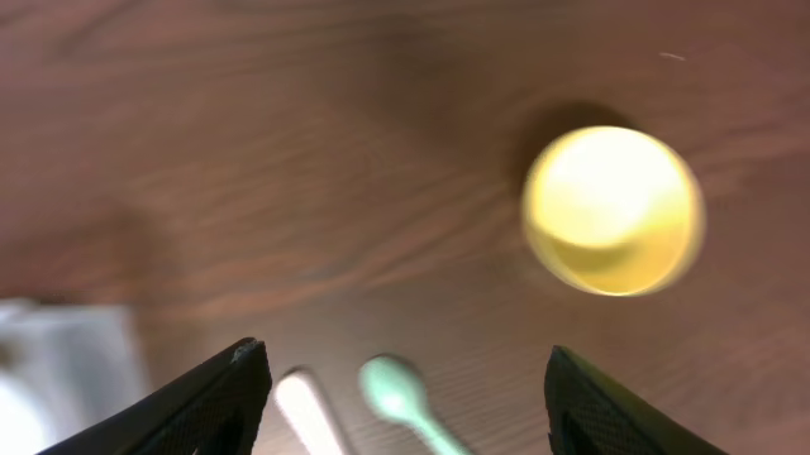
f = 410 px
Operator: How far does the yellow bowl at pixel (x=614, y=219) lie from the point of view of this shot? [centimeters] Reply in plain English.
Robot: The camera sees the yellow bowl at pixel (x=614, y=219) at a depth of 32.7 cm.
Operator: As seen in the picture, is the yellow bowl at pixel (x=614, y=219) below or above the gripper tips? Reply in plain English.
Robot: In the picture, the yellow bowl at pixel (x=614, y=219) is above the gripper tips.
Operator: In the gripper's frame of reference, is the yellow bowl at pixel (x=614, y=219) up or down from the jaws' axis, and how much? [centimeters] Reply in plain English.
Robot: The TCP, moving up or down in the tool frame to center on the yellow bowl at pixel (x=614, y=219), needs to go 6.0 cm down.
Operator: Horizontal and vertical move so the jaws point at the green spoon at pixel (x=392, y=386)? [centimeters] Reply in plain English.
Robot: The horizontal and vertical correction to target the green spoon at pixel (x=392, y=386) is 0.7 cm left and 16.4 cm down.
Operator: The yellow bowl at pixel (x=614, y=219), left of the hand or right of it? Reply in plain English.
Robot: In the photo, the yellow bowl at pixel (x=614, y=219) is found to the right of the gripper.
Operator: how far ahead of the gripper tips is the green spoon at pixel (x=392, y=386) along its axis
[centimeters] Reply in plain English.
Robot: Along the gripper's pointing direction, the green spoon at pixel (x=392, y=386) lies ahead of the fingertips by 15.6 cm.
